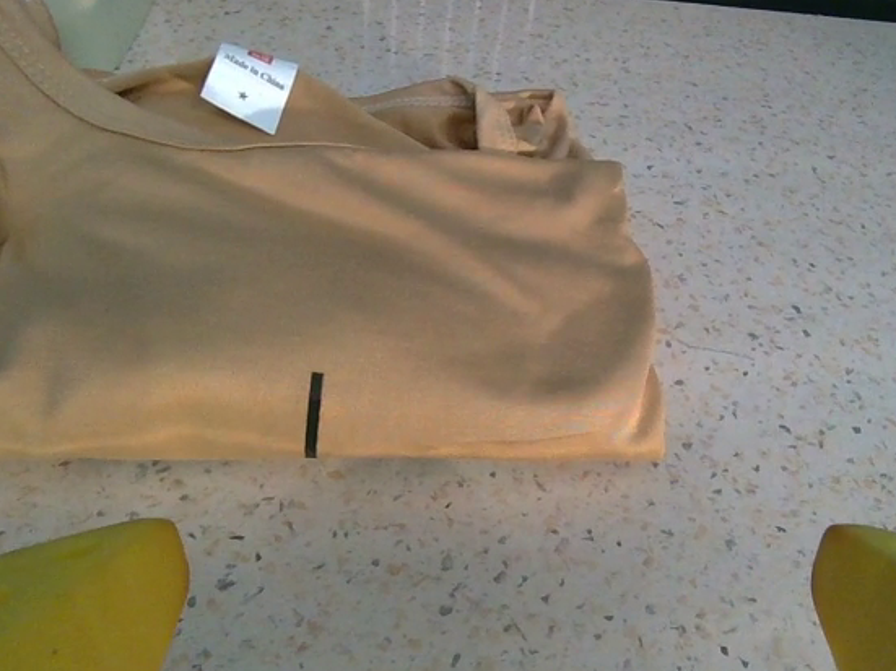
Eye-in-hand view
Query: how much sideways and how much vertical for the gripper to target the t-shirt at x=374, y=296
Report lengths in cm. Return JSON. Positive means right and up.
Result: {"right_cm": -3.3, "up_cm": 0.4}
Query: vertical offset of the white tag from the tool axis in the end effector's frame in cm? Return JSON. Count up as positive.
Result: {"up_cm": 5.1}
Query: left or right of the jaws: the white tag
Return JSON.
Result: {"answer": "left"}
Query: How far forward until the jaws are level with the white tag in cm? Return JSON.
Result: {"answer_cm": 15.6}
